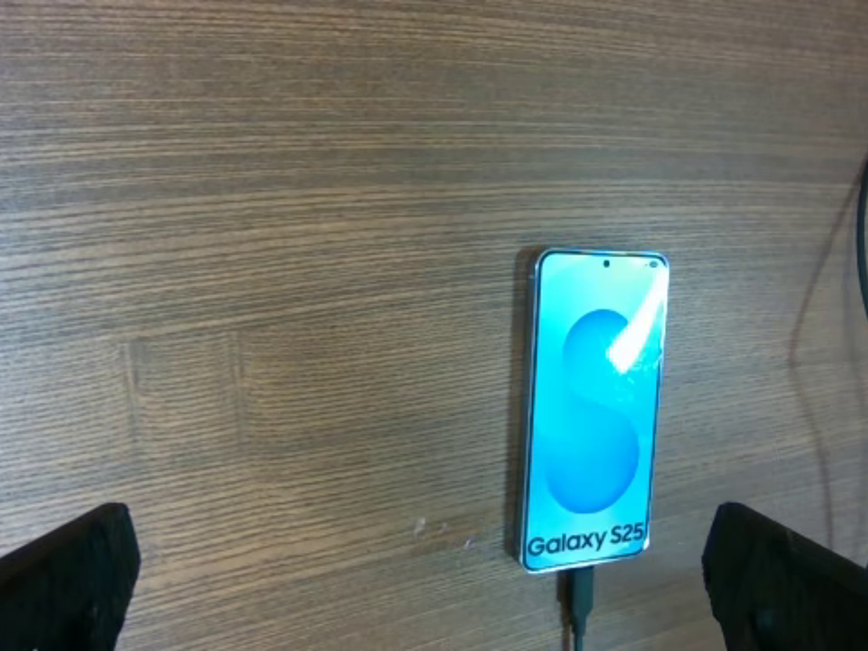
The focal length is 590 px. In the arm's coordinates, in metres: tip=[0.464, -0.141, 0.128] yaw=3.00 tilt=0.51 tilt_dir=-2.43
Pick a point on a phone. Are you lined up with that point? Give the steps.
Phone: pixel (599, 288)
Spot straight below the gripper: (298, 386)
Gap right in the picture ≈ 0.130 m
Gap up in the picture ≈ 0.039 m
Picture right, in the arm's axes = (cos(yaw), sin(yaw)) = (cos(3.00), sin(3.00)) = (-0.990, 0.141)
Picture up, in the arm's axes = (-sin(yaw), cos(yaw)) = (-0.141, -0.990)
Move = gap right × picture right + gap up × picture up = 0.130 × (-0.990, 0.141) + 0.039 × (-0.141, -0.990) = (-0.134, -0.020) m
Goal = tip + move = (0.464, -0.141) + (-0.134, -0.020) = (0.330, -0.161) m
Distance to move = √((-0.134)² + (-0.020)²) = 0.135 m
Lined up (within 0.02 m)? 0.135 ≥ 0.02, so no
